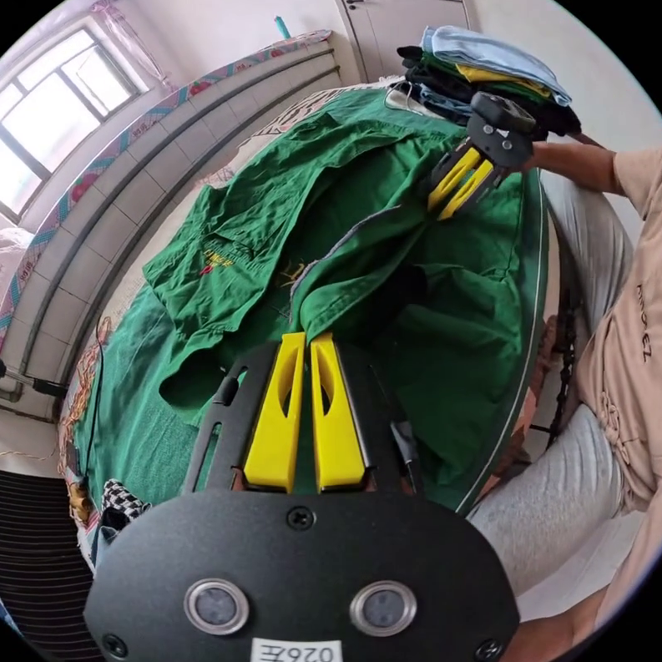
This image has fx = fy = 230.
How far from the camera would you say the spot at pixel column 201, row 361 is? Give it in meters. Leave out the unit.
0.40
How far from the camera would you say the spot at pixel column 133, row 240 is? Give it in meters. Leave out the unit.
1.04
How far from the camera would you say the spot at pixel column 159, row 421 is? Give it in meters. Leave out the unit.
0.42
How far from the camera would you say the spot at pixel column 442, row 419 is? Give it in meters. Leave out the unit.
0.28
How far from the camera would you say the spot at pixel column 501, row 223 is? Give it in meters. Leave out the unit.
0.39
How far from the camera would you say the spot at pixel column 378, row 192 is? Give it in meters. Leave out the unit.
0.48
